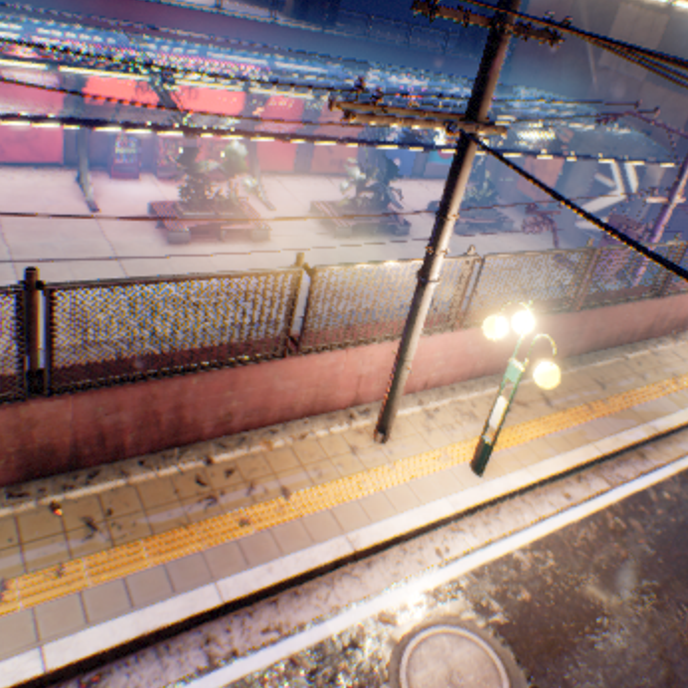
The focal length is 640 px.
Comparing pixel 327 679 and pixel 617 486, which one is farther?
pixel 617 486

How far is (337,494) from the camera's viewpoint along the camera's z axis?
741 centimetres

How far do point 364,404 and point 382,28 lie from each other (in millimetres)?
47282

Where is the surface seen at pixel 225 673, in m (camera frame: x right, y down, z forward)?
(-0.94, 2.74, 5.86)

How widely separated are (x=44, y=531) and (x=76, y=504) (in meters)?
0.38

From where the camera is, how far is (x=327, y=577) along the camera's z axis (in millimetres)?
6743

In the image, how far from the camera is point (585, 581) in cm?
722

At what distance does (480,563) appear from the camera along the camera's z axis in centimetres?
720

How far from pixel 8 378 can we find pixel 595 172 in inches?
1187

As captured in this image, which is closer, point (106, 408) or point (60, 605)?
point (60, 605)

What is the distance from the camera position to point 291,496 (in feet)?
23.9

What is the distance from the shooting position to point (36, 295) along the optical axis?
5869 mm

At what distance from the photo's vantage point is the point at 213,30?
27.0 metres

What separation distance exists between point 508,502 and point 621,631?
1.88m

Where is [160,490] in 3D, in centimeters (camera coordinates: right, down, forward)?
(-183, 146, 707)

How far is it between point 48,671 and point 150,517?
154 cm

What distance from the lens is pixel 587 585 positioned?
7.18 metres

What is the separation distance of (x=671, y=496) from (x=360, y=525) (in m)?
4.69

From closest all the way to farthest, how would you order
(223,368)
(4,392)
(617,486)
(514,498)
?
(4,392) < (223,368) < (514,498) < (617,486)

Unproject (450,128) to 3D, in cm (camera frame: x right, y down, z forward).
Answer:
(97, -195, 549)

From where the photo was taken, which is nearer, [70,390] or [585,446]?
[70,390]

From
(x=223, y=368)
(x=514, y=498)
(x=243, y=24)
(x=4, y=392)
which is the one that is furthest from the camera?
(x=243, y=24)

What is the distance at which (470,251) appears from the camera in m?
8.21
